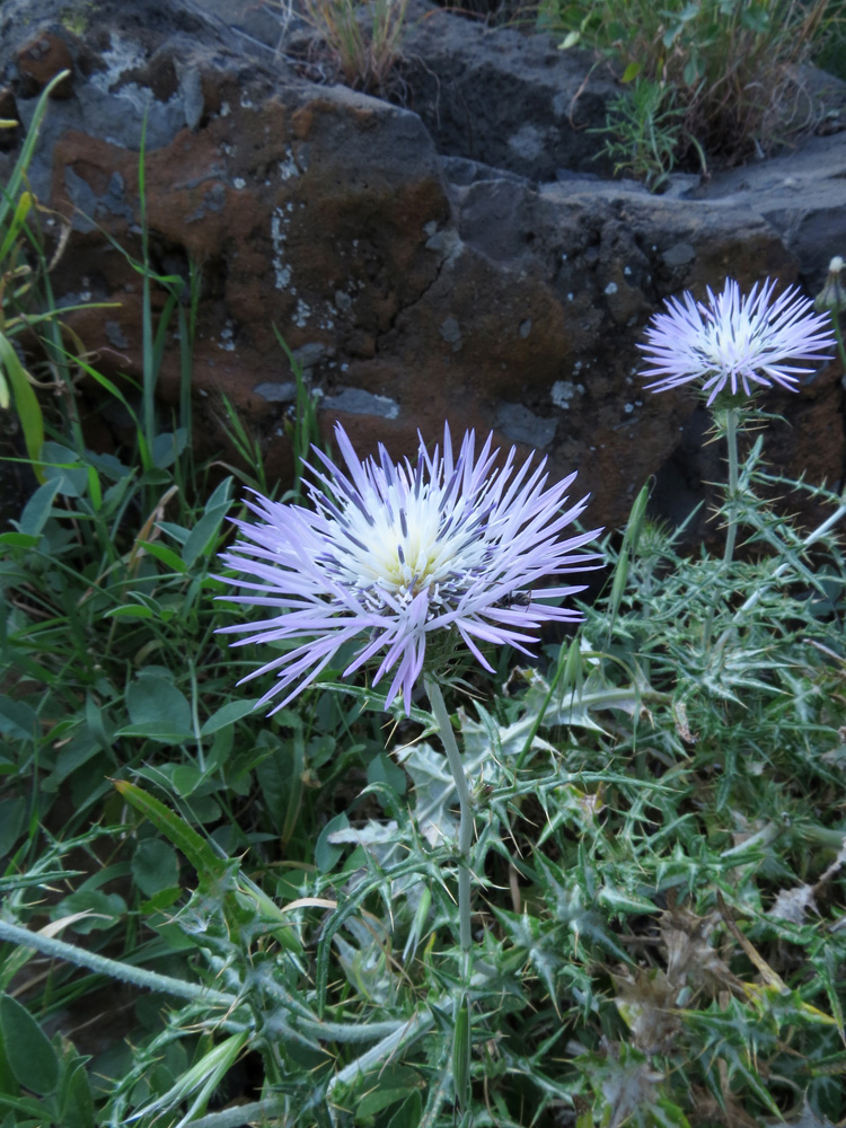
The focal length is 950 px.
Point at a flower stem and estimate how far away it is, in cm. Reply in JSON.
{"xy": [461, 807], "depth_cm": 14.0}
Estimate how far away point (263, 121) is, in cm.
24.8
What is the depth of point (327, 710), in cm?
22.4
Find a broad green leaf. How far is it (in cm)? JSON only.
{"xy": [158, 706], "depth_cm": 20.5}
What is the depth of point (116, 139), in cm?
25.1
